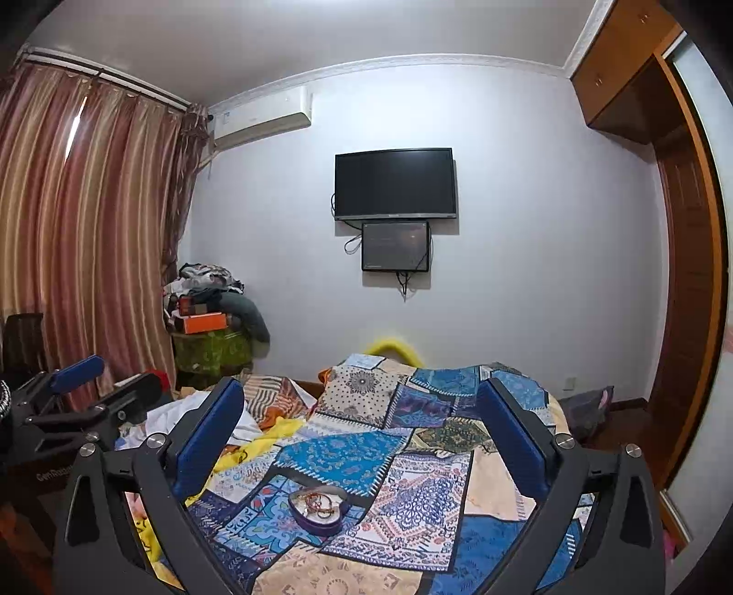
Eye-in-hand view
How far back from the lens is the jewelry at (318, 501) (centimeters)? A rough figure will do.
39
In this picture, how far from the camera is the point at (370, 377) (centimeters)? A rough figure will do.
92
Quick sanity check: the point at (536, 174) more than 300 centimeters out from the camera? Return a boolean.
false
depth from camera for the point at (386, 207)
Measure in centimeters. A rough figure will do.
161
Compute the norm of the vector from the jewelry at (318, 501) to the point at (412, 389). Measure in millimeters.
589
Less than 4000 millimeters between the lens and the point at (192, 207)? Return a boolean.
true
